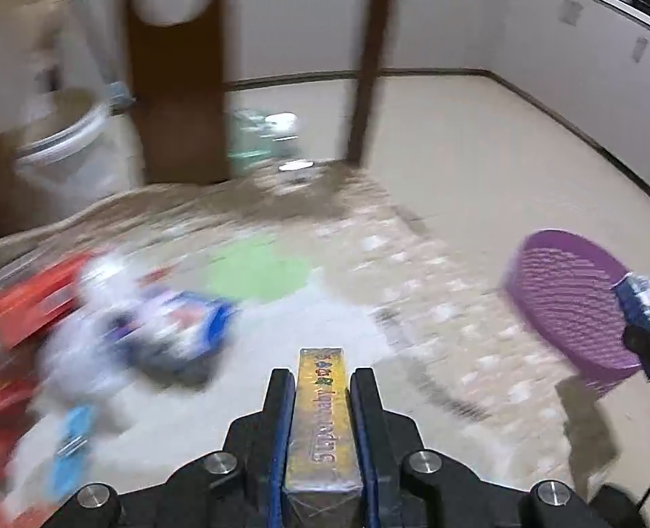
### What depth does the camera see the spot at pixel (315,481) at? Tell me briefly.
7.5 cm or so.

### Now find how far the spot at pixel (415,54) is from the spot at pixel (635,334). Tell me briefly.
Roughly 201.2 cm.

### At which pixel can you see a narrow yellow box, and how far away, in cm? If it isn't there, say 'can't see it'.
(324,454), 8.5 cm

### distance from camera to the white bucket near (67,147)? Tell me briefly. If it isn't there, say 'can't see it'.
The white bucket near (67,147) sits about 69.0 cm away.

